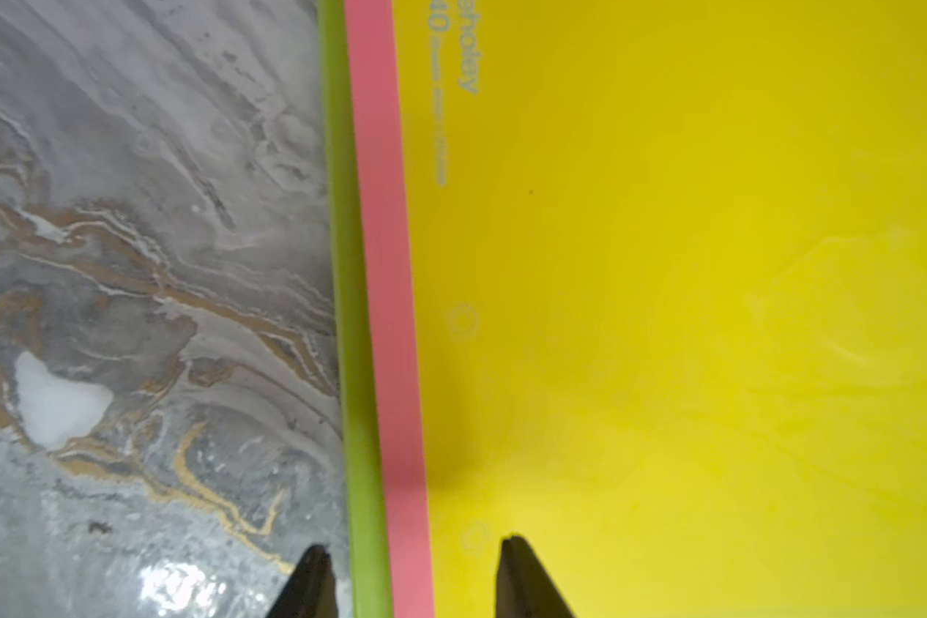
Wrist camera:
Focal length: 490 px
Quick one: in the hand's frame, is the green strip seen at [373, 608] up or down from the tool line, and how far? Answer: 2.9 centimeters down
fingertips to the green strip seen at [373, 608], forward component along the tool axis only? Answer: approximately 0.9 centimeters
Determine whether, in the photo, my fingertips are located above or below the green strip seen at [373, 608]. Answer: above
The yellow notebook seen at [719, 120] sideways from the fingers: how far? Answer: 6.8 centimeters right
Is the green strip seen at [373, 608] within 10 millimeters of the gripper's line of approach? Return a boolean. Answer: false
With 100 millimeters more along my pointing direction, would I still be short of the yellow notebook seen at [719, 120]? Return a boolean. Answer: false
